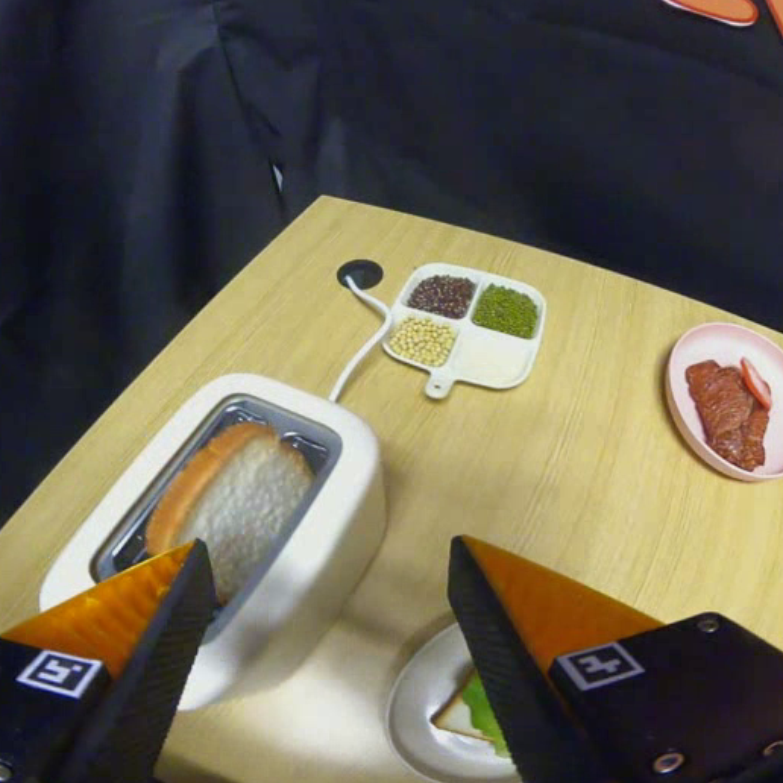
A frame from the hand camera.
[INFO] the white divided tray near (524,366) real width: 15.9 cm.
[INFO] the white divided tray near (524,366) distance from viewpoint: 45.3 cm.
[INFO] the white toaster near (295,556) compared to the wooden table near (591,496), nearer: The white toaster.
